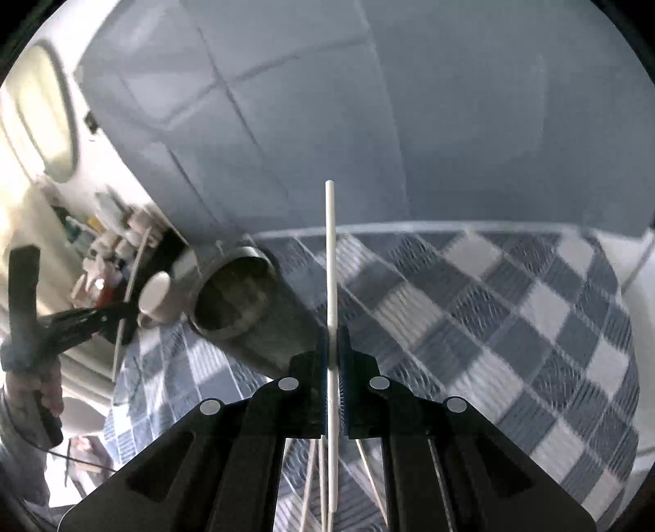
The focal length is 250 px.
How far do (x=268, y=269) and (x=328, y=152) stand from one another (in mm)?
206

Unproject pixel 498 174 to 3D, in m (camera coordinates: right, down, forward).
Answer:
(0.250, -0.142, 0.284)

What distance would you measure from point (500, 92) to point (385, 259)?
0.308m

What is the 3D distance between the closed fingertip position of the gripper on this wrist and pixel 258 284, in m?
0.164

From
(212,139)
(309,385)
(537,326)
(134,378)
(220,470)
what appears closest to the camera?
(220,470)

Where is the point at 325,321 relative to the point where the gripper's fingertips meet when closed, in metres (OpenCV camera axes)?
(-0.002, 0.035, 0.232)

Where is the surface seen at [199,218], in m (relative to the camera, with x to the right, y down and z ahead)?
(-0.301, -0.128, 0.534)

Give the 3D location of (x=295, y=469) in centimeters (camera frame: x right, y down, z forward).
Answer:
(-3.8, 24.2, 23.8)

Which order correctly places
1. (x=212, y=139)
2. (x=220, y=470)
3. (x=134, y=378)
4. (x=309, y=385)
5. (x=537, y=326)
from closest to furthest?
(x=220, y=470) < (x=309, y=385) < (x=537, y=326) < (x=212, y=139) < (x=134, y=378)

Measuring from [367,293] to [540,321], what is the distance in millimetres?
264

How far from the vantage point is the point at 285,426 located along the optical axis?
0.067 meters

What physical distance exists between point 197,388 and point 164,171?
1.436 feet

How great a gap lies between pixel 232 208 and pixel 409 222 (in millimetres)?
347

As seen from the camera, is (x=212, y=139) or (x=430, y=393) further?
(x=212, y=139)

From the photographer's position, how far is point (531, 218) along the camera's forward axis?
1.041ft

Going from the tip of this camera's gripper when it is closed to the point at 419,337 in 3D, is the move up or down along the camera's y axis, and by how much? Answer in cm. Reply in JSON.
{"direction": "down", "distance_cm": 4.8}

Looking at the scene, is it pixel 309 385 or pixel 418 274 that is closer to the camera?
pixel 309 385

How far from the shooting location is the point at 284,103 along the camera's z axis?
0.926 ft

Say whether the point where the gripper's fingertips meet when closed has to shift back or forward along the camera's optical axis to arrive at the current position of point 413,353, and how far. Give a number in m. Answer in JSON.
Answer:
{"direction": "forward", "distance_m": 0.164}

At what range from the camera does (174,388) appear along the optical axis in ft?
1.179

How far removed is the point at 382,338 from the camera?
31.9cm

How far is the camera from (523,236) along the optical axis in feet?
1.070

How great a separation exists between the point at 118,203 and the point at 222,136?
0.504 m

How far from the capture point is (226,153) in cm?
36.9

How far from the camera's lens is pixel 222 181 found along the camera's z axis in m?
0.426

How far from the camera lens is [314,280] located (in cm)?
41.6

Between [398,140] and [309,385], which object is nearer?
[309,385]
